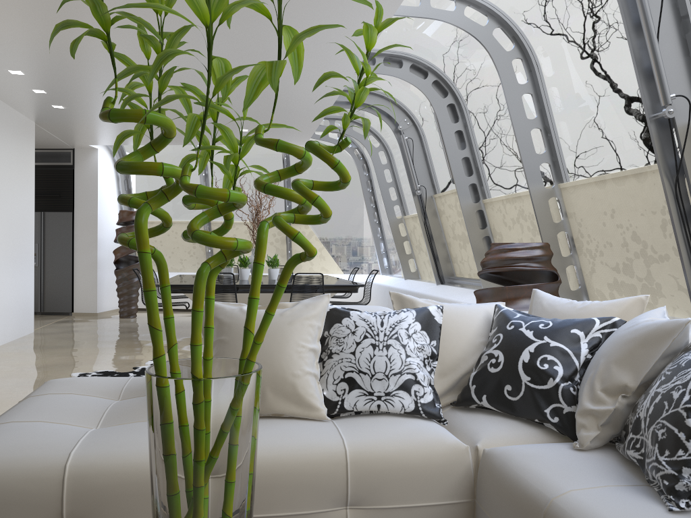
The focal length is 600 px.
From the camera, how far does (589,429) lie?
2013 mm

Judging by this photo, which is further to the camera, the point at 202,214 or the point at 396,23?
the point at 396,23

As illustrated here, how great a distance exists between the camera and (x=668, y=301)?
13.4 ft

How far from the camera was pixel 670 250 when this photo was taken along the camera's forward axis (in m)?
3.92

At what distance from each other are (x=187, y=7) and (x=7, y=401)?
10.5 ft

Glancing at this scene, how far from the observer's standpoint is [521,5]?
4.59 meters

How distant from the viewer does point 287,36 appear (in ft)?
3.85

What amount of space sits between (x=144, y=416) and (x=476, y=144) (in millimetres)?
4929

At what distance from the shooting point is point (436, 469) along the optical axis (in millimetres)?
2116

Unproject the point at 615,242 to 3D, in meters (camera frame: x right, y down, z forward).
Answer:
(2.01, -0.12, 4.46)

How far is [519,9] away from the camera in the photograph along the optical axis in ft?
15.3

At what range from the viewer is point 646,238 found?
410 cm

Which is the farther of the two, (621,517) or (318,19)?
(318,19)

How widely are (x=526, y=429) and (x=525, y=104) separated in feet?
12.1

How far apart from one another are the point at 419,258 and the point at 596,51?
540 centimetres

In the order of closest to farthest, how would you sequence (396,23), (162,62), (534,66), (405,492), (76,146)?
(162,62) < (405,492) < (534,66) < (396,23) < (76,146)

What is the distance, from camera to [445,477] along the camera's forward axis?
212 cm

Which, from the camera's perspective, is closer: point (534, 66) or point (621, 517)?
point (621, 517)

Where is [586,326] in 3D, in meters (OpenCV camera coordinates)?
(0.97, 0.27, 2.41)

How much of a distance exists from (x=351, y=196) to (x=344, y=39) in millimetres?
6301

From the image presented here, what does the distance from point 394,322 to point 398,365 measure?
0.21 m

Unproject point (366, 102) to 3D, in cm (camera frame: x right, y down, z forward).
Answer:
(27, -203, 775)

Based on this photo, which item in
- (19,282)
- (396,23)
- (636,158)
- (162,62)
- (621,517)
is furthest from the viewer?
(19,282)
